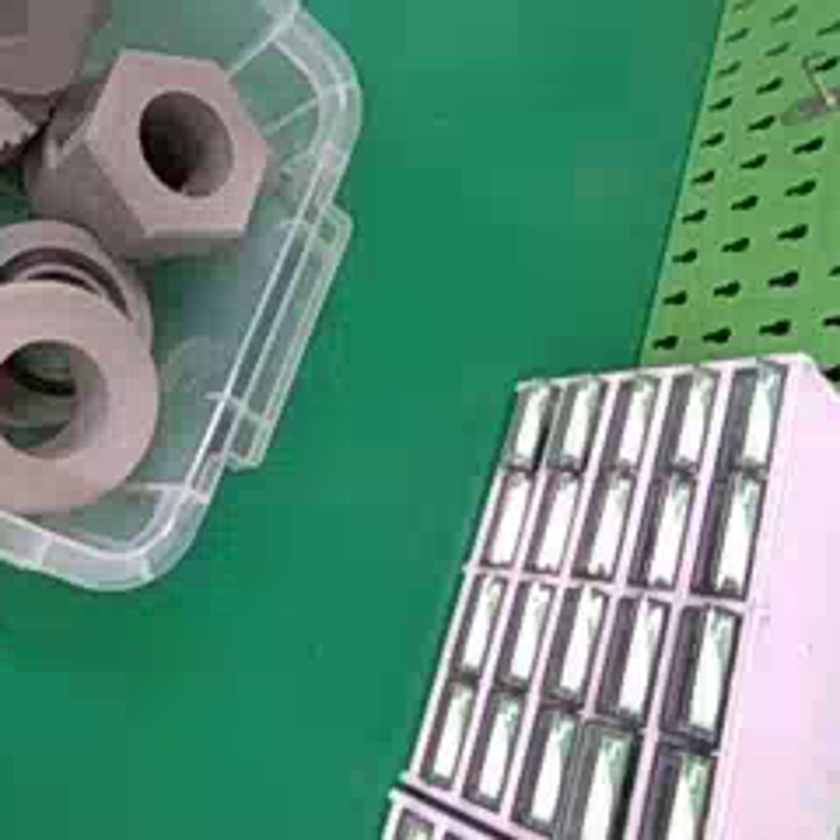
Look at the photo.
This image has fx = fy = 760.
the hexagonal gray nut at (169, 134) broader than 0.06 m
yes
